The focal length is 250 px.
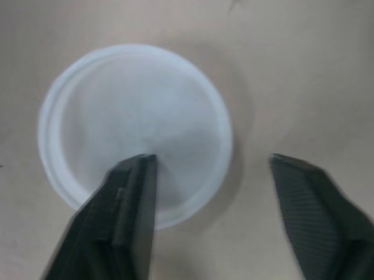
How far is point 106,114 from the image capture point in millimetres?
97

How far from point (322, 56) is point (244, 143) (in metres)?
0.045

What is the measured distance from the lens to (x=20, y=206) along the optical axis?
0.099 meters

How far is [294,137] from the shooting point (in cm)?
9.7

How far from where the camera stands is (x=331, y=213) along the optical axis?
0.063 meters

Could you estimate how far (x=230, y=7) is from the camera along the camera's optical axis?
9.4cm

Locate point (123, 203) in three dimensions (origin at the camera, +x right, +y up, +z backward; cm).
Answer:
(-1.6, -1.6, -6.4)

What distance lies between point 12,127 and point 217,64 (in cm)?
8.1

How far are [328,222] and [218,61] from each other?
0.210 feet

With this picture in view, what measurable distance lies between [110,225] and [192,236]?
0.047 meters

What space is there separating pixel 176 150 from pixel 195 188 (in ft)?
0.056

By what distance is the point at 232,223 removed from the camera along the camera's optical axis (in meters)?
0.097

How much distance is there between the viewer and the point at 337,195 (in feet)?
0.225

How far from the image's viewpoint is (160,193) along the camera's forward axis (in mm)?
101

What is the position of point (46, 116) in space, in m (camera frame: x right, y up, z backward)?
(-0.053, 0.009, -0.094)

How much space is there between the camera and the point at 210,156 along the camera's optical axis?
0.098m

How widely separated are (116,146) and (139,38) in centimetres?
4.2

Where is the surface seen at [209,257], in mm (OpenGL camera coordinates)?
(9, -46, -99)
